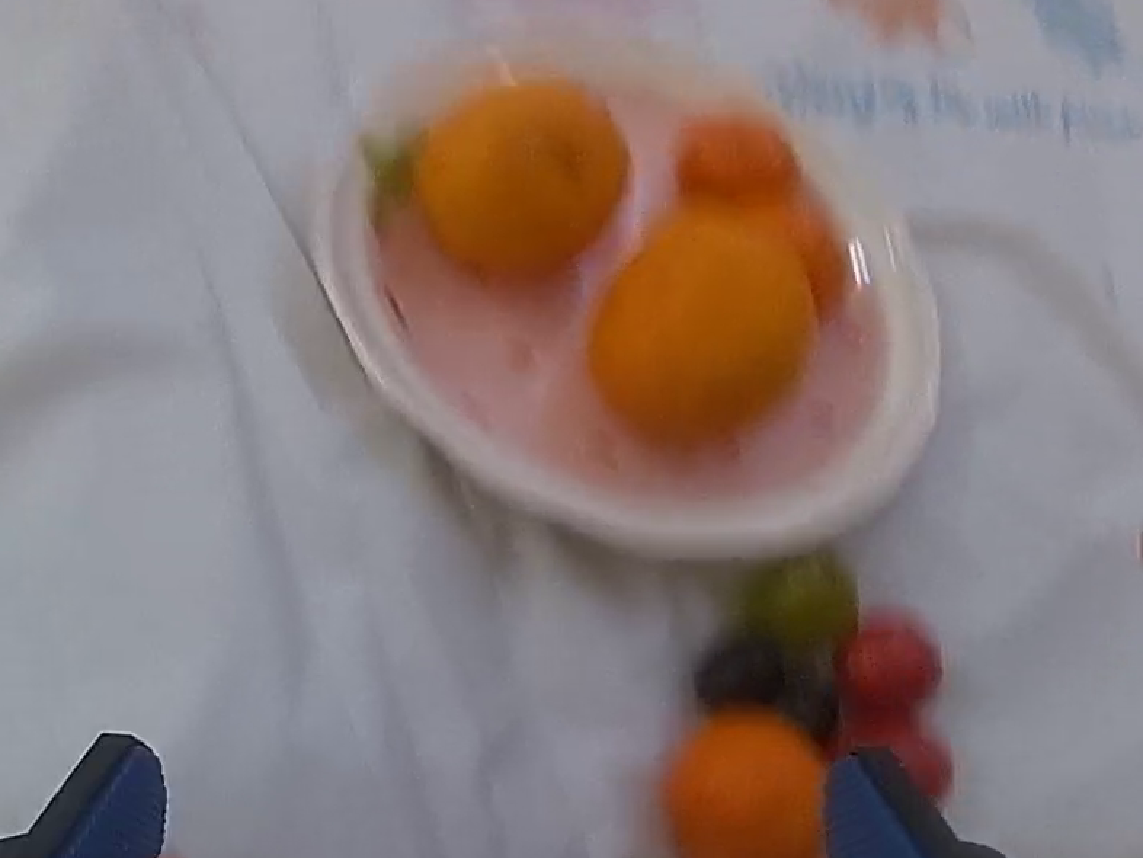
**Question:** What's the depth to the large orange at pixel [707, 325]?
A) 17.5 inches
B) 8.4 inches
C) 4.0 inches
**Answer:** B

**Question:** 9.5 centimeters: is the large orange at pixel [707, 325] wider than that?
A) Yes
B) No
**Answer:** B

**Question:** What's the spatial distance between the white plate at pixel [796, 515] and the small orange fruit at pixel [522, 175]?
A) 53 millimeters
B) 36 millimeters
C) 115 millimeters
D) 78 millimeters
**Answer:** C

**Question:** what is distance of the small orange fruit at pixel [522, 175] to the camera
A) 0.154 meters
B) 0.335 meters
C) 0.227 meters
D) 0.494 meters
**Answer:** C

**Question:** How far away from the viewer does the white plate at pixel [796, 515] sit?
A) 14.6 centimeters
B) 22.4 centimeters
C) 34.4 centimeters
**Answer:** B

